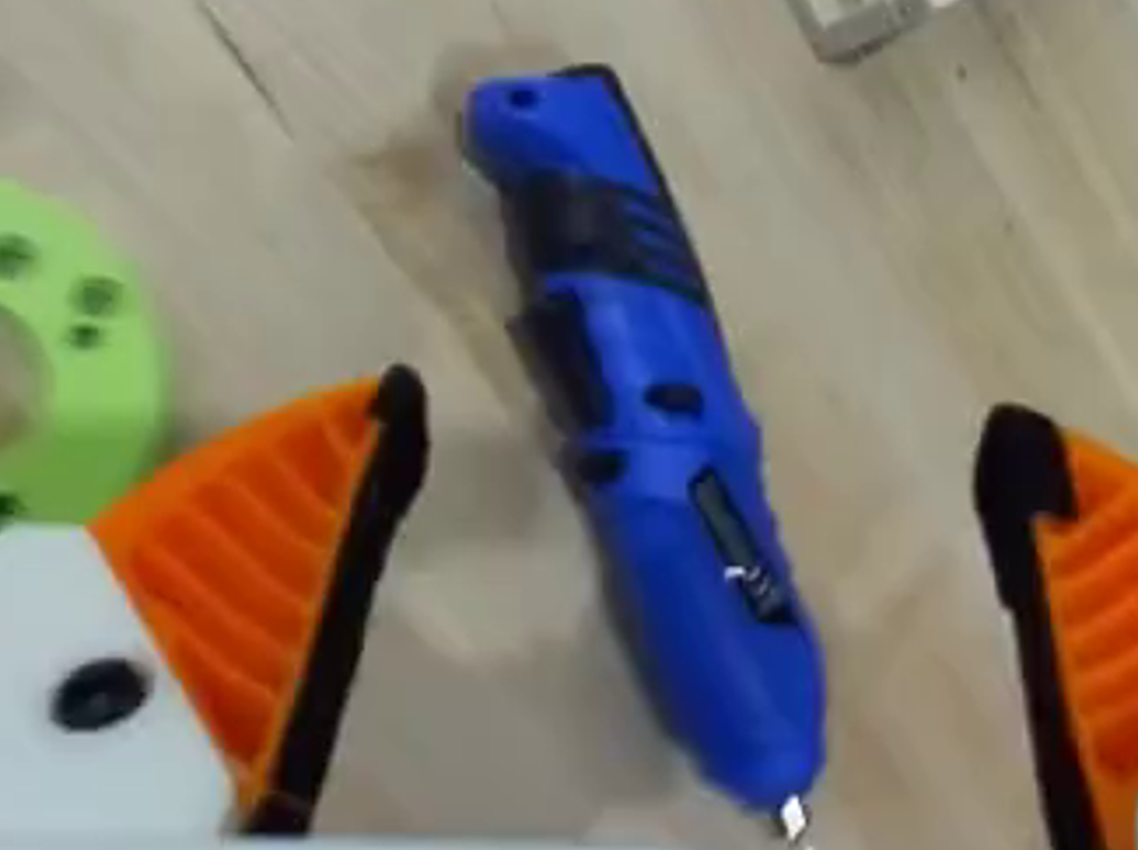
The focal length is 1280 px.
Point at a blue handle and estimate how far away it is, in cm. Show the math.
Position in the image: (625, 330)
Edge pixels: (531, 77), (788, 799)
Size in pixels = sqrt((788 - 531)^2 + (799 - 77)^2) = 766 px
Physical size ≈ 19.8 cm
Depth = focal length * physical size / size in pixels = 1280 * 19.8 / 766 = 33.1 cm
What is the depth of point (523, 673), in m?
0.346
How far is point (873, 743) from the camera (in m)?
0.398
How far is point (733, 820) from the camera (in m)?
0.374
